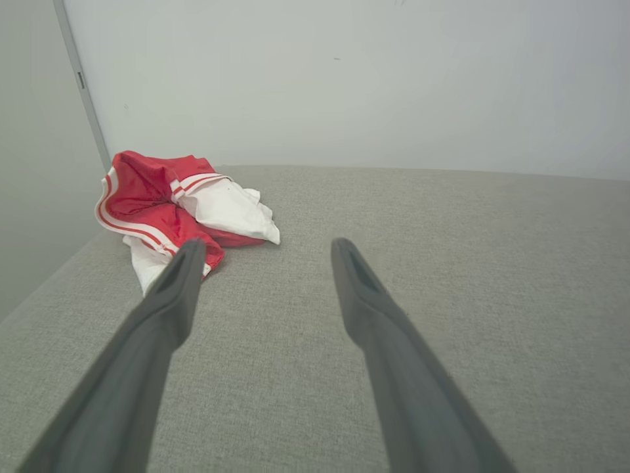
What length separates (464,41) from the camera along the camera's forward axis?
0.590 metres

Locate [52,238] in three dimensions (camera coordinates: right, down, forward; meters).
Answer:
(-0.595, 0.006, 0.662)

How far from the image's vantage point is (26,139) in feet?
1.874

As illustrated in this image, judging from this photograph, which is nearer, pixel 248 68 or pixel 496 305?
pixel 496 305

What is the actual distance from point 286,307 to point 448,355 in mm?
124

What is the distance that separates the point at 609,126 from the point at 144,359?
0.856 m

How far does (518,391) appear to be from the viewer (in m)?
0.220

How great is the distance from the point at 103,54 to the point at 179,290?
853 mm

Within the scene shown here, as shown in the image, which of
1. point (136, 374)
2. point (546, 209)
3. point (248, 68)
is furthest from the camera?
point (248, 68)

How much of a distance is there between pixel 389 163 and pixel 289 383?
59.5 centimetres

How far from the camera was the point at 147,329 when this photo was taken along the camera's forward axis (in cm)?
6.9

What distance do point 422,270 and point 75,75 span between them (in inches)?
33.39

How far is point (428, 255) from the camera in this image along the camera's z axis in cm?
32.4

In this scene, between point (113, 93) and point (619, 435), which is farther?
point (113, 93)

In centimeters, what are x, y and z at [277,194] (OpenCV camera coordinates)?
(-5.3, -5.9, 44.5)

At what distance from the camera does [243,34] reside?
62.0cm

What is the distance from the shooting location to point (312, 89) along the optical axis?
0.662 meters

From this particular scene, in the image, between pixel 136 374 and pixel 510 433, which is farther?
pixel 510 433

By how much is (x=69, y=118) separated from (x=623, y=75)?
3.661ft

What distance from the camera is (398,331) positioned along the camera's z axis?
7.1 cm

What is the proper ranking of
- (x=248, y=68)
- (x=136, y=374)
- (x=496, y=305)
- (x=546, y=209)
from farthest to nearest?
(x=248, y=68) > (x=546, y=209) > (x=496, y=305) > (x=136, y=374)

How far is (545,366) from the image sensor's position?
233mm

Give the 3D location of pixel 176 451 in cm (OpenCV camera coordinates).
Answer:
(-8.5, 13.2, 19.0)
